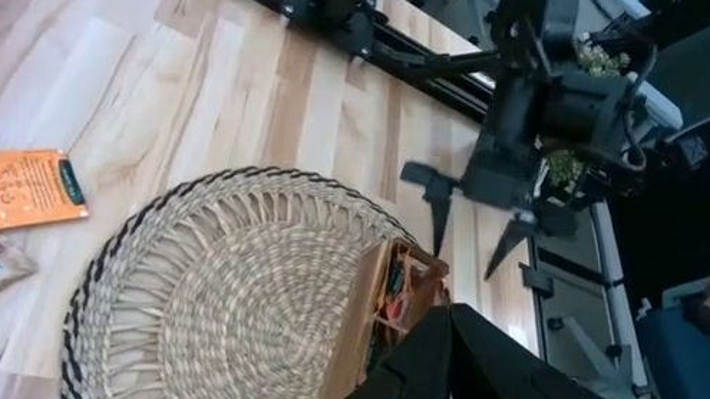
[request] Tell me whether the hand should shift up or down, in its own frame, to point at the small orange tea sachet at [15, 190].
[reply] Down.
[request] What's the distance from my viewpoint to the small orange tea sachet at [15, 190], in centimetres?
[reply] About 34.9 cm.
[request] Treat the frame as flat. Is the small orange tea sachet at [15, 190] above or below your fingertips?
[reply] Above.
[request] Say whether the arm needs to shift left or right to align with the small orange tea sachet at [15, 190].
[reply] Left.
